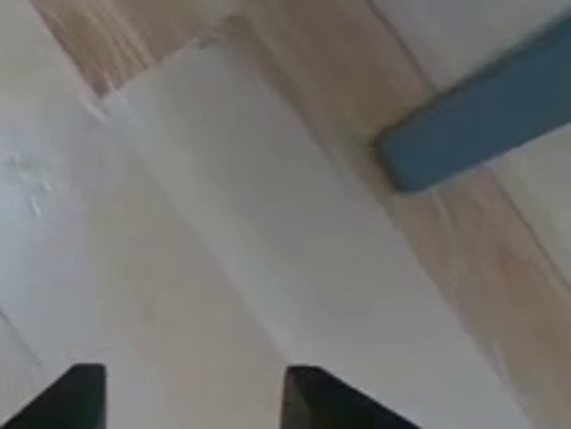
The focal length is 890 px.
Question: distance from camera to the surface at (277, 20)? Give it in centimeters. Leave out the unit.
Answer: 21.1

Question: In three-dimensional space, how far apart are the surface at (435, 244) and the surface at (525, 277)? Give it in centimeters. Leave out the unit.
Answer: 2.7

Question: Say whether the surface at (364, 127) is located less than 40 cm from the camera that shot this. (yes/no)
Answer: Yes

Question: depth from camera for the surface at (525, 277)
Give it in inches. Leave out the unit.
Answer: 9.1

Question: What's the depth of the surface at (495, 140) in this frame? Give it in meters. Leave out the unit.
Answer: 0.193

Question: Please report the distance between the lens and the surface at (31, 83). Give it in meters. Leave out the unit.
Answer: 0.175

